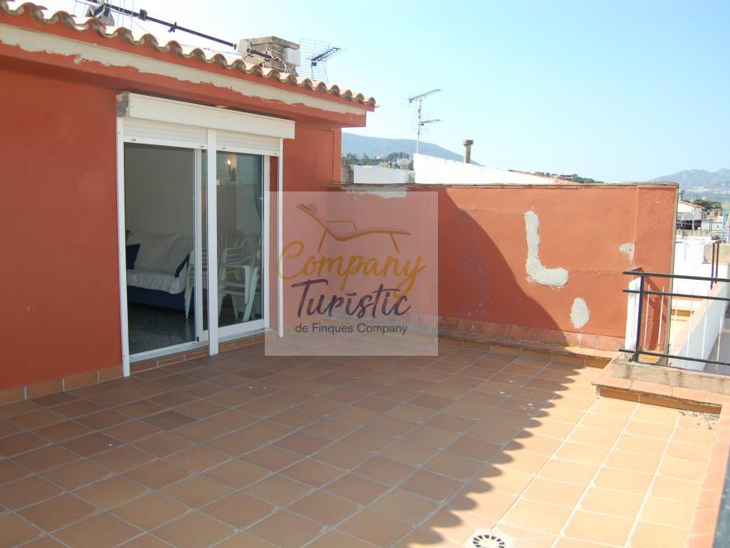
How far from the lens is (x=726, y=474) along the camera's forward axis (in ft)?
3.53

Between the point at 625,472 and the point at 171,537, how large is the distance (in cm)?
292

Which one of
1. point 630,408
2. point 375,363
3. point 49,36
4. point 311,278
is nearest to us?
point 49,36

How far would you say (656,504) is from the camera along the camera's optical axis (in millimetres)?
3406

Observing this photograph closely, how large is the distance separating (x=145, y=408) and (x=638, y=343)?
4.59 m

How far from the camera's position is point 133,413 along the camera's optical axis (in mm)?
4613

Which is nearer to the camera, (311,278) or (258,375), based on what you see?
(258,375)

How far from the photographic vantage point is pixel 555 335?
6.71 m

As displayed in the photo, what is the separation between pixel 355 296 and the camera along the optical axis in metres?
8.16

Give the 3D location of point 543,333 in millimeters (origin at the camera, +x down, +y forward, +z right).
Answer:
(716, 6774, 2133)

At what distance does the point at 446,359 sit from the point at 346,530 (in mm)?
3682

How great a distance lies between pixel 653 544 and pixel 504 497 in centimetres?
82

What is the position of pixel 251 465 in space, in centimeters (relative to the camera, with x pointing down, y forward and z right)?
(130, 379, -77)

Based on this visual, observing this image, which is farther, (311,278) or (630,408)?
(311,278)

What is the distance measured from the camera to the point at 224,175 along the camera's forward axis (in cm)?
645

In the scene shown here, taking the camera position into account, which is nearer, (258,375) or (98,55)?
(98,55)

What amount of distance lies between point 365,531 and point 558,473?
150 cm

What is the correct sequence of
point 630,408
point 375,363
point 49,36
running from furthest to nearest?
point 375,363 > point 630,408 > point 49,36

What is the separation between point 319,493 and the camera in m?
3.46

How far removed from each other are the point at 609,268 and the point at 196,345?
4703 millimetres

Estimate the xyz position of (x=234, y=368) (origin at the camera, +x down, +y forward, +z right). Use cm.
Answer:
(101, 595, -139)

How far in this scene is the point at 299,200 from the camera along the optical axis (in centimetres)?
758

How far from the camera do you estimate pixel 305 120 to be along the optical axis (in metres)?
7.24
